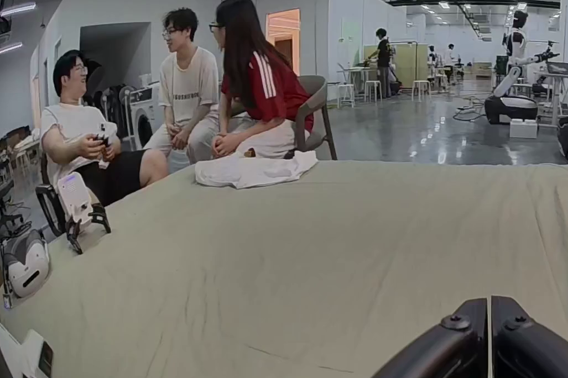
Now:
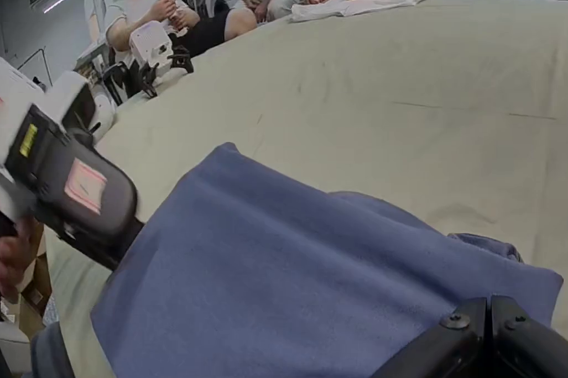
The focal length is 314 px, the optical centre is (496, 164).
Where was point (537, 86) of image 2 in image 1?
[352, 327]
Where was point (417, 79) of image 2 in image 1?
[266, 314]
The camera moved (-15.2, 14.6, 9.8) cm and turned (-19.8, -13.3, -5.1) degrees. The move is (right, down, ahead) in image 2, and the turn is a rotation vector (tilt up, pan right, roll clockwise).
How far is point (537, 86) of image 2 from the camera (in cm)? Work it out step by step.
In image 1: (352, 327)
Lens distortion: too large to triangulate
Estimated depth ≈ 32.8 cm
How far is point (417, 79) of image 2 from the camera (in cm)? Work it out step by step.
In image 1: (266, 314)
Lens distortion: too large to triangulate
Estimated depth ≈ 34.5 cm
